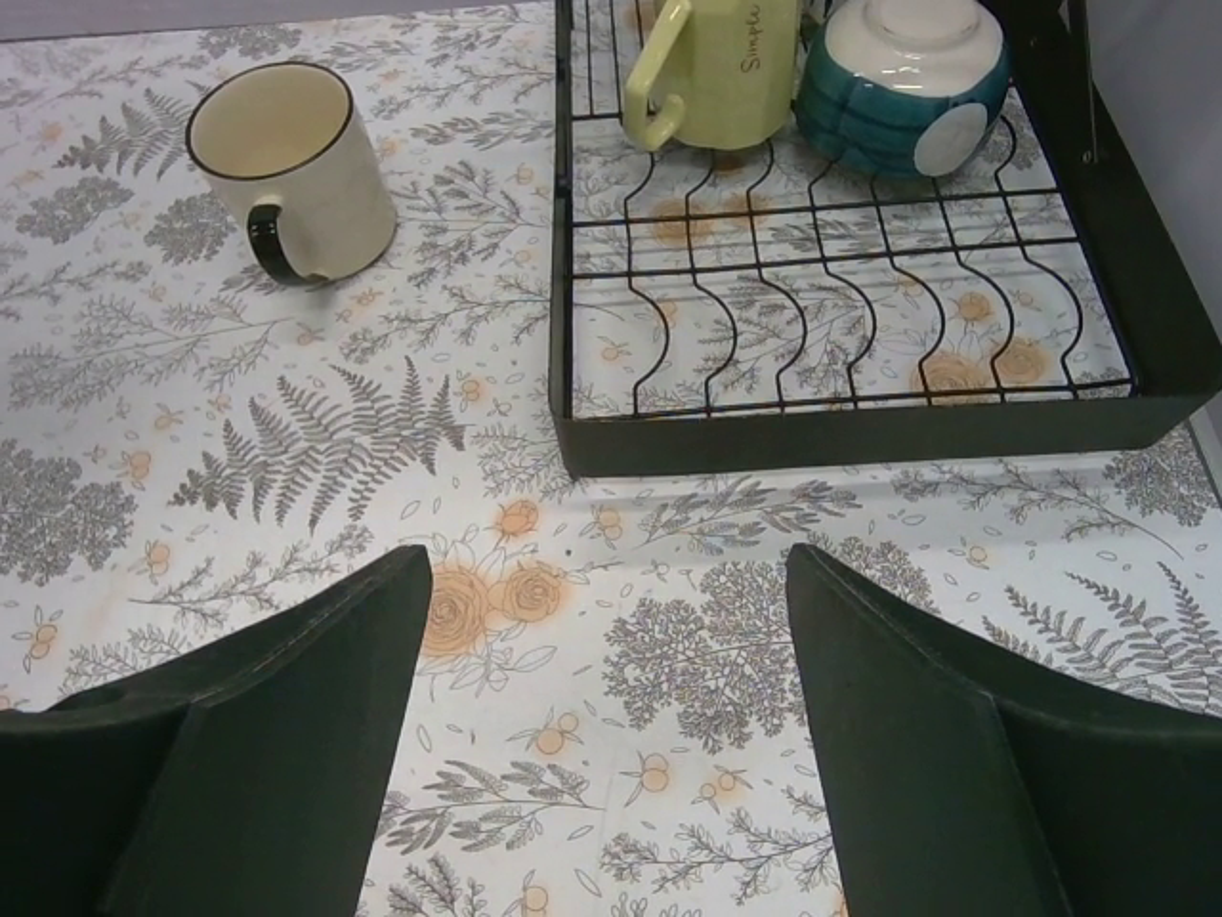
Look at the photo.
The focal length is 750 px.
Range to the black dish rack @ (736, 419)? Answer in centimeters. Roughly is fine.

31cm

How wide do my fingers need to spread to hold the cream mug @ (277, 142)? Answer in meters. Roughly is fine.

0.08m

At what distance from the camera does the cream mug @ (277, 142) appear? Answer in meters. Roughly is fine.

0.42m

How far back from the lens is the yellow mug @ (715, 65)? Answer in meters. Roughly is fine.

0.40m

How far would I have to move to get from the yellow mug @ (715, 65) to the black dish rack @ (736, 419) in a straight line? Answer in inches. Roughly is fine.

8in

